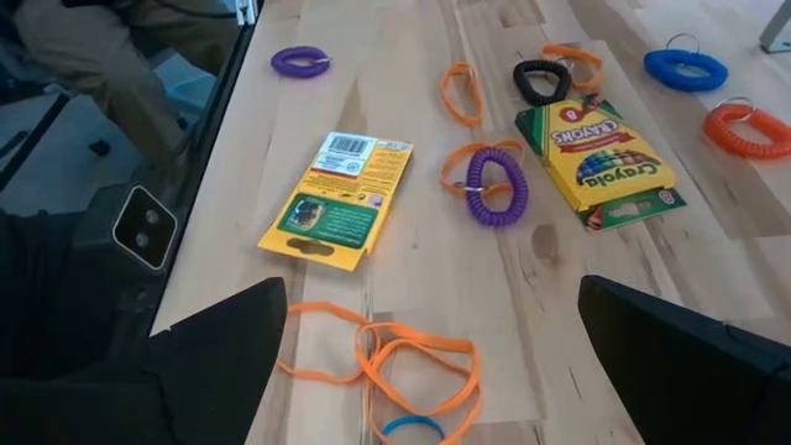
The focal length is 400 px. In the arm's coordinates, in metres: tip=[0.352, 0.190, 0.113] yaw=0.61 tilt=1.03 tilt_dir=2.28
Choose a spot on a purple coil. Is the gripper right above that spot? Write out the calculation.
Purple coil: pixel (496, 186)
Spot straight below the gripper: (462, 398)
Offset right in the image ≈ 0.036 m
Offset up in the image ≈ 0.140 m
Image right, in the arm's axes = (cos(yaw), sin(yaw)) = (cos(0.61), sin(0.61)) = (0.820, 0.573)
Image up, in the arm's axes = (-sin(yaw), cos(yaw)) = (-0.573, 0.820)
Move = offset right × image right + offset up × image up = 0.036 × (0.820, 0.573) + 0.140 × (-0.573, 0.820) = (-0.051, 0.135) m
New position = tip + move = (0.352, 0.190) + (-0.051, 0.135) = (0.301, 0.325) m
Distance to move = √((-0.051)² + 0.135²) = 0.144 m
Lined up (within 0.02 m)? 0.144 ≥ 0.02, so no
